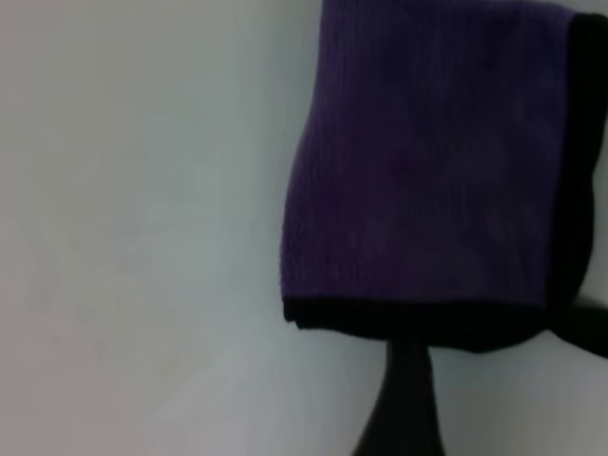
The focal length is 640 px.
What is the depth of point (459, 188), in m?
0.23
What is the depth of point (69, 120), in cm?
22.4
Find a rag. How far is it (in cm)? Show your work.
Pixel: (435, 148)
Edges: (454, 346), (500, 0)
Apparent span = √((500 - 454)² + (346 - 0)²) = 349 px
Real span ≈ 12.4 cm
Depth = focal length × real span / apparent span = 640 × 12.4 / 349 = 22.7 cm
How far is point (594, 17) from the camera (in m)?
0.22
